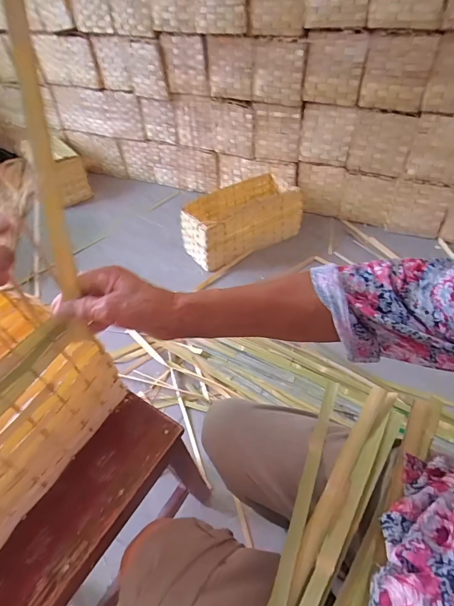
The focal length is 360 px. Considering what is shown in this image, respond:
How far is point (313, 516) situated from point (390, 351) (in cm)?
21.0

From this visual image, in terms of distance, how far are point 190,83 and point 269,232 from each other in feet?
2.235

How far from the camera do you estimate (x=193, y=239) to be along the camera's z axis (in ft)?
4.247

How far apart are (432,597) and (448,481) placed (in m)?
0.152

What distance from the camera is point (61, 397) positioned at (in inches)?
17.17

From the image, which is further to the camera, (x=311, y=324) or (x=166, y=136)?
(x=166, y=136)

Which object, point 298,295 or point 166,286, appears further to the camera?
point 166,286

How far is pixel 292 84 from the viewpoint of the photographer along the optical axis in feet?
3.957

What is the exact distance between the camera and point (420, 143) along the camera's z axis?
1134 millimetres

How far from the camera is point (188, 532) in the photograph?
415mm

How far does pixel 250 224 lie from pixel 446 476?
39.45 inches

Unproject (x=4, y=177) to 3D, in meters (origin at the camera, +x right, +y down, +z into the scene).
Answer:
(-1.468, -0.831, 2.276)

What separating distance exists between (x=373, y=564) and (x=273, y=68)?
4.416 ft

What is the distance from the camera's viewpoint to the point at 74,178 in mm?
1725

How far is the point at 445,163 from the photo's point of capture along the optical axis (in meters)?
1.150

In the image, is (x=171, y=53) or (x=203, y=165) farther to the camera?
(x=203, y=165)

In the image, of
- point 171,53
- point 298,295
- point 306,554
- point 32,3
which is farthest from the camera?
point 32,3

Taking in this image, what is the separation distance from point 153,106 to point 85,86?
16.11 inches

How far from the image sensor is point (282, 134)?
1.341 meters

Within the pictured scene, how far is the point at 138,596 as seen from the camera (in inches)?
14.73

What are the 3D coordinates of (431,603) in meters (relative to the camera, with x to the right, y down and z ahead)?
(0.146, 0.215, 0.268)

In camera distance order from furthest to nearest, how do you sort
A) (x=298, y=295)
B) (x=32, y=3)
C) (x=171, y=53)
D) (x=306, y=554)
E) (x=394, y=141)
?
(x=32, y=3)
(x=171, y=53)
(x=394, y=141)
(x=306, y=554)
(x=298, y=295)

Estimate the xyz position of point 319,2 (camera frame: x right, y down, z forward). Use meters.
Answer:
(0.270, -0.878, 1.023)
